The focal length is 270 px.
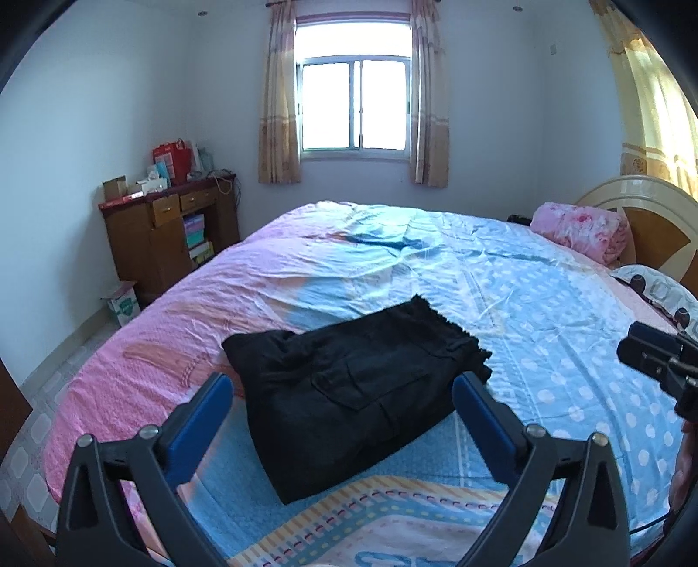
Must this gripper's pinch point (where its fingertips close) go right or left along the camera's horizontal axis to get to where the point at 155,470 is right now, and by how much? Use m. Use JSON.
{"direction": "left", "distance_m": 0.048}

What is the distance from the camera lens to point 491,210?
202.8cm

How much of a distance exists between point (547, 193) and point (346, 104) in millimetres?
1963

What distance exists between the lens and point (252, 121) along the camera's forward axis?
1.96m

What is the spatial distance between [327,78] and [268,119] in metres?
0.68

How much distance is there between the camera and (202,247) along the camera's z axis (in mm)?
1939

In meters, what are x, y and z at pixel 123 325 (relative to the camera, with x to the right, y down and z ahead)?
(-1.492, 0.181, 1.374)

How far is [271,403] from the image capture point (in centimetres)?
24.4

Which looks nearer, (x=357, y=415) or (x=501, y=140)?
(x=357, y=415)

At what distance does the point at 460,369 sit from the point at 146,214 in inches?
70.63

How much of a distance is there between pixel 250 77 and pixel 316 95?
66.9cm

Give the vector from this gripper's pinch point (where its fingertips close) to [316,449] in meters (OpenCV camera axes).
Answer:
(-0.021, 0.098, 0.077)

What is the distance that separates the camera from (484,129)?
1715 millimetres

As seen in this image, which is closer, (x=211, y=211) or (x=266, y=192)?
(x=211, y=211)

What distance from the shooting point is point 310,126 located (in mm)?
2063

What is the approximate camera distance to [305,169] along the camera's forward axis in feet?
7.10

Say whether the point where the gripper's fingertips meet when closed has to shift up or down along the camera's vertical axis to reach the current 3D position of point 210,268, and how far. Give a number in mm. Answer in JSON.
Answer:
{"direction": "up", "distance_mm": 109}

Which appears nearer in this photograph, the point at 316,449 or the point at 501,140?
the point at 316,449

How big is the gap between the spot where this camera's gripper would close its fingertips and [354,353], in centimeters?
20.5

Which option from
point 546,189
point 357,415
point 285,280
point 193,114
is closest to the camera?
point 357,415

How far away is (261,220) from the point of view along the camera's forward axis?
2.41 m

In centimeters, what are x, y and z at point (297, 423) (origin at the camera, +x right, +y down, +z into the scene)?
(-4.0, 11.7, 22.8)

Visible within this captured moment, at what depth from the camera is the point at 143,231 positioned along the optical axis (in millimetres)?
1341

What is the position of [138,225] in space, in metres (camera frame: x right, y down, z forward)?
(-1.316, -0.478, 1.324)

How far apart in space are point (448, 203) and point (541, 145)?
1.16 m

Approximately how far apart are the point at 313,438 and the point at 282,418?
0.04 meters

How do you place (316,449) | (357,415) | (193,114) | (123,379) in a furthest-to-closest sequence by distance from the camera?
(193,114), (123,379), (357,415), (316,449)
